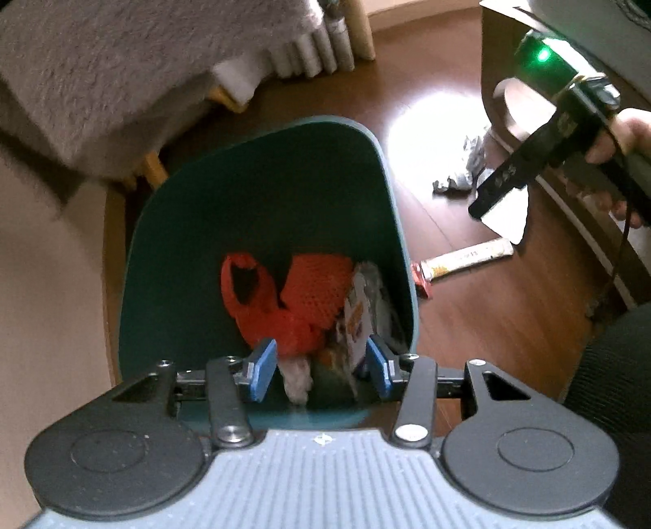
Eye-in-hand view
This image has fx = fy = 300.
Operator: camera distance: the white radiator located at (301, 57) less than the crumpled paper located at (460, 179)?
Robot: no
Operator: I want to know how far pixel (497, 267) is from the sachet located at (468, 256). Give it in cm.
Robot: 4.6cm
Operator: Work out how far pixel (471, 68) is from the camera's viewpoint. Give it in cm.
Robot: 57.6cm
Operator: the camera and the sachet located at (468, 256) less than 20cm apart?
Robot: no
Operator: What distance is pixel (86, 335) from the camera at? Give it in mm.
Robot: 413mm
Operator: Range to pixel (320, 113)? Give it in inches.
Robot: 24.8in
